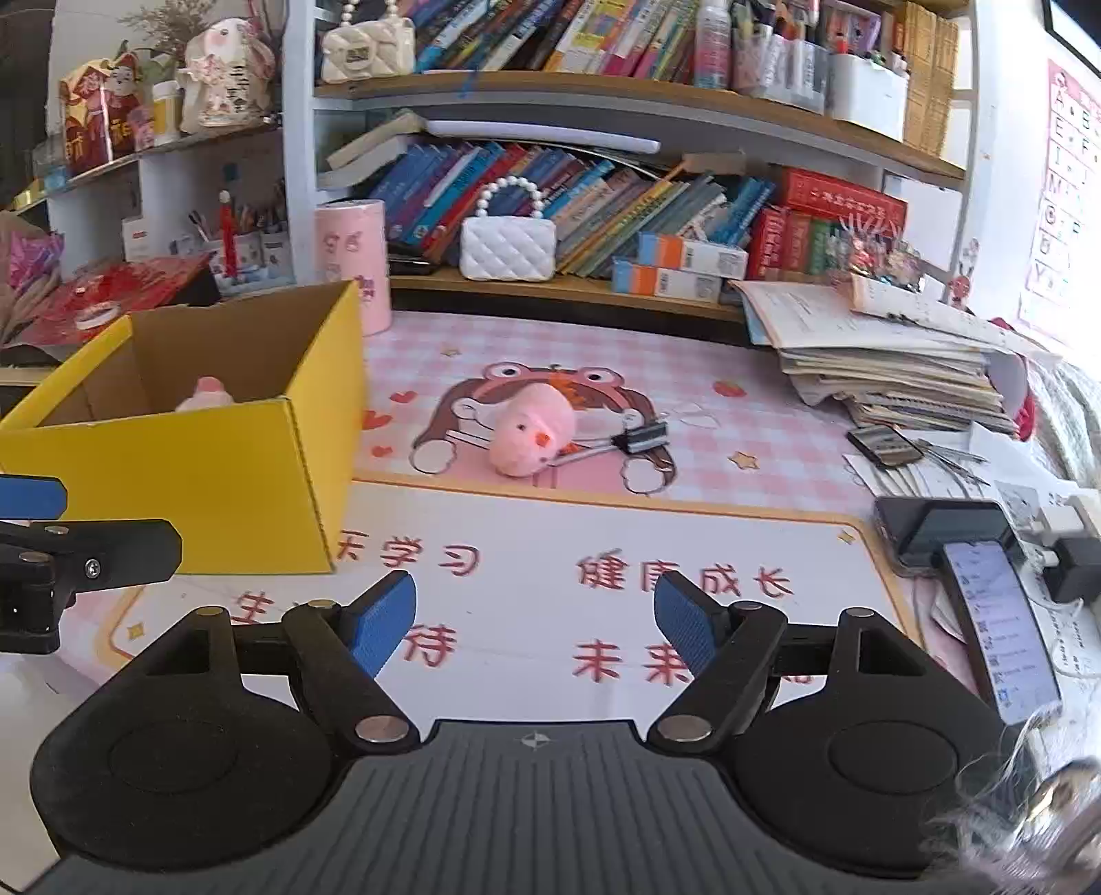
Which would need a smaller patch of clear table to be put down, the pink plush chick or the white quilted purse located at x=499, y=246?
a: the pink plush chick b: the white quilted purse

a

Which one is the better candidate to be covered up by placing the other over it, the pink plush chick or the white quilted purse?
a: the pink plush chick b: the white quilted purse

a

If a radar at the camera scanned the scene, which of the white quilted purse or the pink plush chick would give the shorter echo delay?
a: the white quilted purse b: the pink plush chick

b

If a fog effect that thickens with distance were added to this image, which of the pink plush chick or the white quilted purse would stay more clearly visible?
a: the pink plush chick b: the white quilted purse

a

